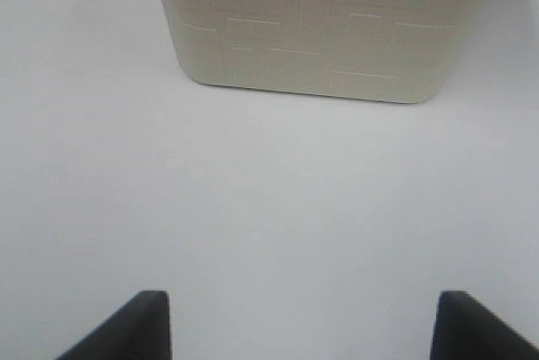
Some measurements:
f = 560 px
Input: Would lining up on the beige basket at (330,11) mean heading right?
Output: Yes.
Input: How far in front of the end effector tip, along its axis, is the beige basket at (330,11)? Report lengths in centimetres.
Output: 28.7 centimetres.
